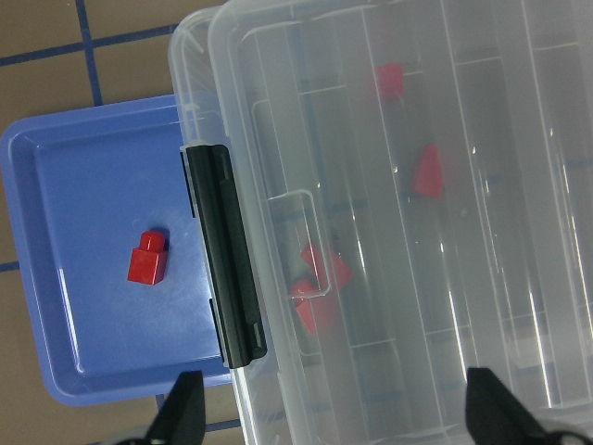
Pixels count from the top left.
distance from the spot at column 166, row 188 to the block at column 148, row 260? Approximately 8.6 centimetres
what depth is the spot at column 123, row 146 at Approximately 49.9 centimetres
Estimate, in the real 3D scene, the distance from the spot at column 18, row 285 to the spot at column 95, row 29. Approximately 31.4 centimetres
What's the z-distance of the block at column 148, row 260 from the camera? Approximately 48.2 centimetres
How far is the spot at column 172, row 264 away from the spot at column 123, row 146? Approximately 15.0 centimetres
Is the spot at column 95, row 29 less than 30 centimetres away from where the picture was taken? No
